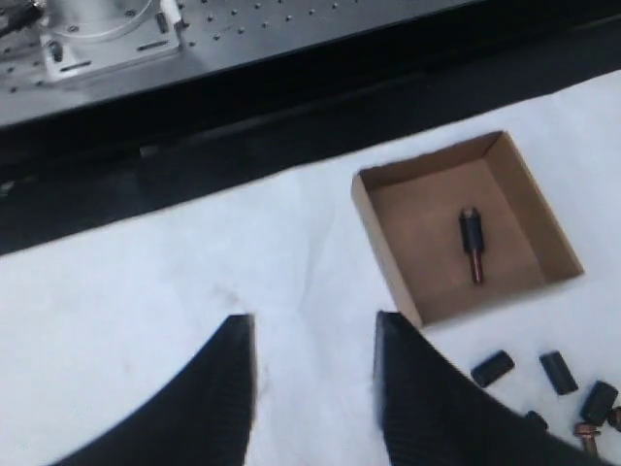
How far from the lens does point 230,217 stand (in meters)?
0.490

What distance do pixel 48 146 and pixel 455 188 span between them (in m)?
0.438

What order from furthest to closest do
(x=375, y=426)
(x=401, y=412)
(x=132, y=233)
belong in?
(x=132, y=233) > (x=375, y=426) > (x=401, y=412)

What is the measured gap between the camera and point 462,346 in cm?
44.1

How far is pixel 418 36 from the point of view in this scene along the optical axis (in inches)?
22.67

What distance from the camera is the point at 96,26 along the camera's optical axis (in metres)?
0.517

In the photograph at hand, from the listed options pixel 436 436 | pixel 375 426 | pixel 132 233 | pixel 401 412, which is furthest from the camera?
pixel 132 233

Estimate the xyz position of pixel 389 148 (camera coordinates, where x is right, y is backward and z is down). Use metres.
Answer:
(0.086, -0.524, -0.070)

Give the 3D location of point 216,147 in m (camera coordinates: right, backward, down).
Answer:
(-0.103, -0.524, -0.071)

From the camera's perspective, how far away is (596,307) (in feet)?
1.500

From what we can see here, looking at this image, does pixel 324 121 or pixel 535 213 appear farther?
pixel 324 121

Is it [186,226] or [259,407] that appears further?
[186,226]

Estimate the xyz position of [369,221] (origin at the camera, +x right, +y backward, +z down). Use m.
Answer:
(0.057, -0.469, 0.009)

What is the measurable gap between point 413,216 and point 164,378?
282mm

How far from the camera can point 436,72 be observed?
1.854 feet

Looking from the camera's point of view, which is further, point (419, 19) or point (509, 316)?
point (419, 19)

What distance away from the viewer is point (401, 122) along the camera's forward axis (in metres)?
0.538

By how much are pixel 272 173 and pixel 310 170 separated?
0.041m

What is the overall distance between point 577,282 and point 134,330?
1.386 feet

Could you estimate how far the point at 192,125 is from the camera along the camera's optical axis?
21.03 inches

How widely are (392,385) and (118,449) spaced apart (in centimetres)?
5.4

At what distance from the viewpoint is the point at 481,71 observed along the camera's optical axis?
56.6cm

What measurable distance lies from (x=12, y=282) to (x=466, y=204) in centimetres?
45.3
